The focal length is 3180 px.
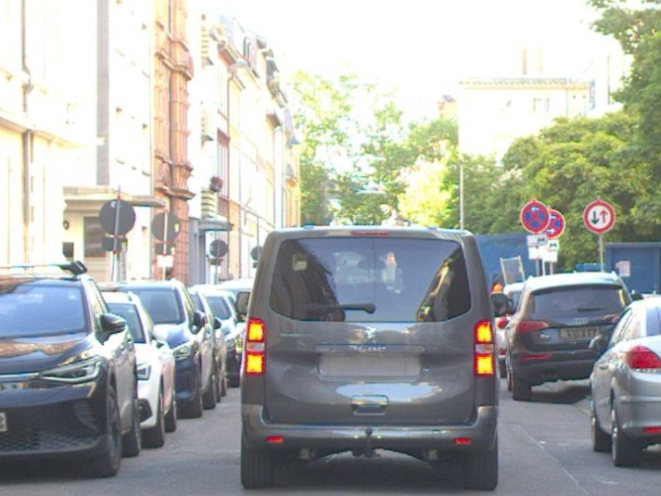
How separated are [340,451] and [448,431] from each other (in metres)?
0.76

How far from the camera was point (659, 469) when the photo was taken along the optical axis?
2596 cm

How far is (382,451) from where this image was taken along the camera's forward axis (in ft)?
71.3

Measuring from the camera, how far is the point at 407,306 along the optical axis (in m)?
21.9

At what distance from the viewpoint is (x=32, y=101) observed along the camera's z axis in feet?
178

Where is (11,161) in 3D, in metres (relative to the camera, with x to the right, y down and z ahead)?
(-5.17, -1.39, 51.79)

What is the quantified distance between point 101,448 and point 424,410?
329 cm

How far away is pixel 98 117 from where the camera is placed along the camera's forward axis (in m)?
63.9

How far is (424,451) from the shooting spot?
21716 millimetres

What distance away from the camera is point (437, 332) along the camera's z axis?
21851mm

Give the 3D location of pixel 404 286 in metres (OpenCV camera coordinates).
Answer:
(0.51, 0.26, 21.89)

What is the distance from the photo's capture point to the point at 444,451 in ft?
71.3

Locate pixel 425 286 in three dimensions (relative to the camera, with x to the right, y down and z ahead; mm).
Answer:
(656, 261, 21909)

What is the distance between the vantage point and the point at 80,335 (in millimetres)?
25033
